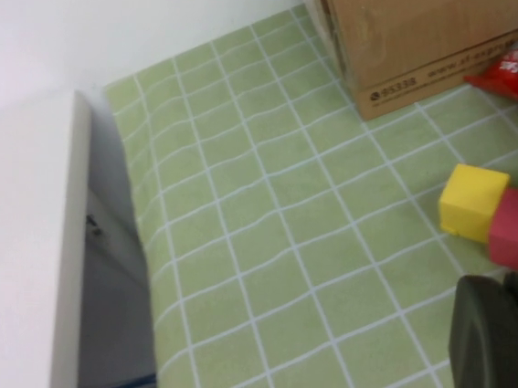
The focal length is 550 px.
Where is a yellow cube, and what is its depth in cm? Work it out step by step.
Pixel: (474, 189)
Edge pixels: (458, 235), (482, 169)
Span in pixels = √((482 − 458)² + (235 − 169)²) = 70 px
True span ≈ 4.9 cm
Depth = focal length × true span / span in pixels = 550 × 4.9 / 70 = 38.5 cm
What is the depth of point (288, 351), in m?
0.375
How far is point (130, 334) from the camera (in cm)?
103.7
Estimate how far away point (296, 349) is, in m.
0.375
